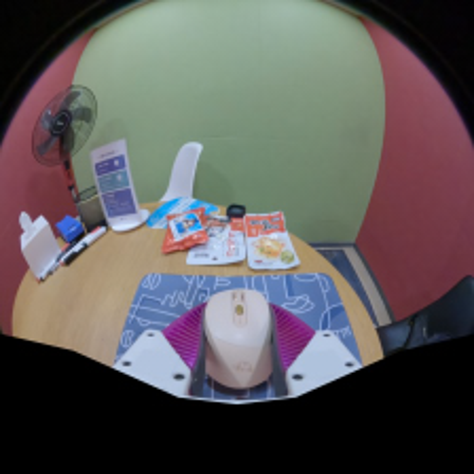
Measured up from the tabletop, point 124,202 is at 67 millimeters.
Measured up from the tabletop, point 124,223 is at 19 millimeters.
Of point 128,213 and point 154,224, point 128,213 is higher.
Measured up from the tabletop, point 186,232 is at 28 millimeters.
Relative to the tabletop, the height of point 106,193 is 95 millimeters.
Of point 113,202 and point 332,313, point 332,313 is lower.
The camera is 213 millimeters above the tabletop.
